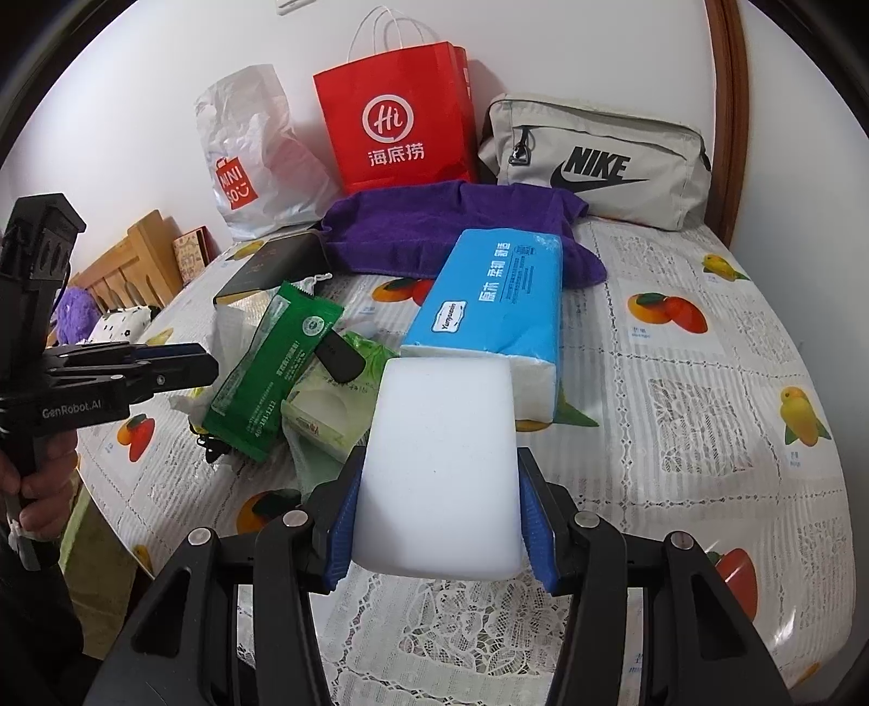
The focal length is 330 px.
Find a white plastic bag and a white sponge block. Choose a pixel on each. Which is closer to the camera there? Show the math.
White plastic bag: at (270, 182), depth ≈ 44.1 cm
White sponge block: at (439, 491), depth ≈ 9.1 cm
Depths: 9.1 < 44.1
Closer: white sponge block
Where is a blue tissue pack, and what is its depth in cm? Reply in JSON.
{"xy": [493, 300], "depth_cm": 19.6}
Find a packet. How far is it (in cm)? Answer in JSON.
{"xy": [243, 415], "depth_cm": 19.2}
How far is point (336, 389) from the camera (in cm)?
19.1
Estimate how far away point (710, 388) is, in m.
0.19
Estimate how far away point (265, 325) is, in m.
0.21
